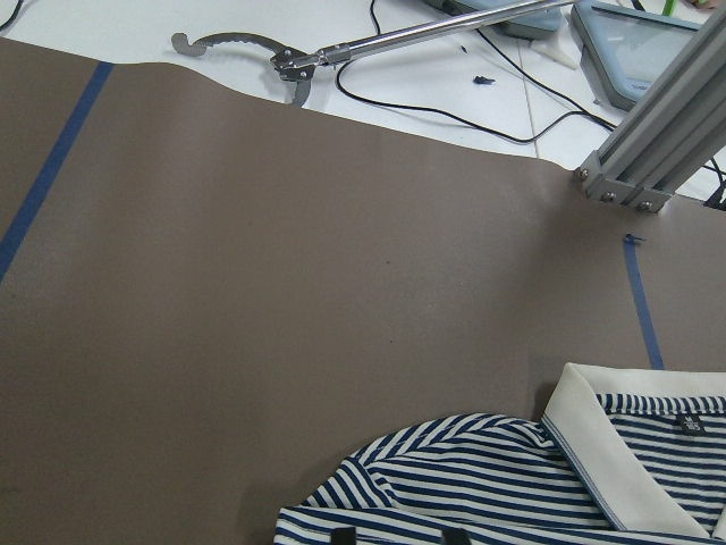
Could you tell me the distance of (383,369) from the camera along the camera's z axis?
30.0 centimetres

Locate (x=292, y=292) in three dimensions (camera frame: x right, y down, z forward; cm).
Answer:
(-4.2, 1.0, 31.2)

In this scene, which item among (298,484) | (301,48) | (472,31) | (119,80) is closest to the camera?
(298,484)

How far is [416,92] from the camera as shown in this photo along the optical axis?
61.8 cm

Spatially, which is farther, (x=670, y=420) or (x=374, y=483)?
(x=670, y=420)

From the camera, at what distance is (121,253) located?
0.298 m

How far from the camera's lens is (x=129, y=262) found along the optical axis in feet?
0.971

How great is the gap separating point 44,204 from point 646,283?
40.3cm

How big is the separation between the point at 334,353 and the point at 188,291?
89 millimetres

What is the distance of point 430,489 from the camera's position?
0.268 metres

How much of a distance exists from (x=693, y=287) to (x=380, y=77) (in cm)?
39.7

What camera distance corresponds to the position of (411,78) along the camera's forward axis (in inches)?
24.78

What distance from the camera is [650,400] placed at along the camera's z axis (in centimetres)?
32.6

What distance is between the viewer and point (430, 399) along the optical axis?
0.298 meters

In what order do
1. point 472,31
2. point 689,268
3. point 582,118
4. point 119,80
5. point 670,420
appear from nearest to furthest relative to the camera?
point 670,420
point 119,80
point 689,268
point 582,118
point 472,31

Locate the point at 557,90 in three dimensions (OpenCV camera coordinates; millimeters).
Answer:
(255, -243, 692)

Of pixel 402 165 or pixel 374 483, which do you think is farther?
pixel 402 165

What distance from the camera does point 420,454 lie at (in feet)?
0.914

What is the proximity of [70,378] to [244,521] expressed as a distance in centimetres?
10.9

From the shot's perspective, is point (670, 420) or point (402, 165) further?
point (402, 165)

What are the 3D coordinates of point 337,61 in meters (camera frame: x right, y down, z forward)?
(-0.028, -0.231, 0.571)

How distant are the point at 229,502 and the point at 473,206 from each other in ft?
0.835

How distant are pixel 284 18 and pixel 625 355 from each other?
1.722 feet
